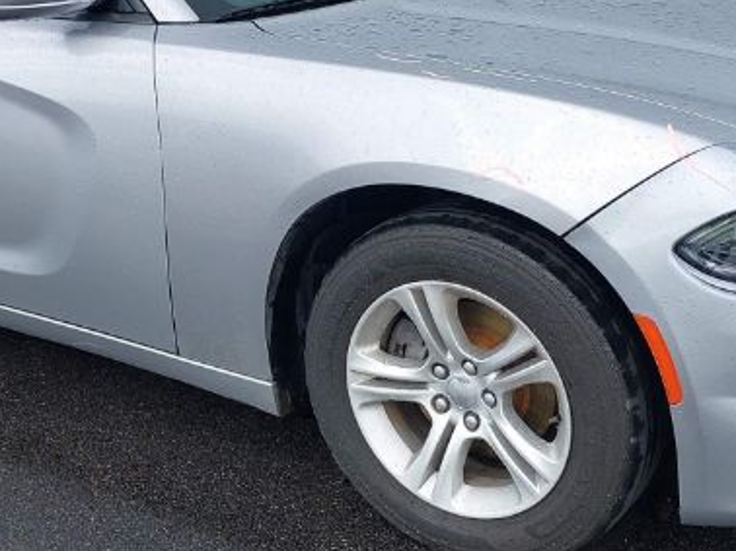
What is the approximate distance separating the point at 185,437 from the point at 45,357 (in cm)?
74

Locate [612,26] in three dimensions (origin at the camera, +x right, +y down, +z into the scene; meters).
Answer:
(0.56, -0.57, 3.19)

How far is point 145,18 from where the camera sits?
3305 millimetres

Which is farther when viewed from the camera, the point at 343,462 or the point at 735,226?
the point at 343,462

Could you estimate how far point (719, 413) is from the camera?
272 centimetres

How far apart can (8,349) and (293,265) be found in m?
1.53

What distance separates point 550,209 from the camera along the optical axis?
107 inches

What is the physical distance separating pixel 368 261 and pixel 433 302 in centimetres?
16

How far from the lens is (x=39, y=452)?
3.71 m

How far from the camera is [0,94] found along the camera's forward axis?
3.47 metres

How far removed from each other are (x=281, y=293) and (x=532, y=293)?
2.24ft

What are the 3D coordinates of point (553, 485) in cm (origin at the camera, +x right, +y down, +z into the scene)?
(38, 43, 294)

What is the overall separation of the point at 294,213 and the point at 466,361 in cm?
49

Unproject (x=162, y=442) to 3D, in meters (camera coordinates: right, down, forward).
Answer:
(-0.55, 0.45, 3.75)

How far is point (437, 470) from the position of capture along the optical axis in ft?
10.3

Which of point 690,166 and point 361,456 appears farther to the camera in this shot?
point 361,456

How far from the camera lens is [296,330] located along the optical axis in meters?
3.30

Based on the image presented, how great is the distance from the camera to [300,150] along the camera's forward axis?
3.02m

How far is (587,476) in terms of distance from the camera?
2865mm

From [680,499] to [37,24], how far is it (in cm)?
190

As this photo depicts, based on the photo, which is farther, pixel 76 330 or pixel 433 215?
pixel 76 330
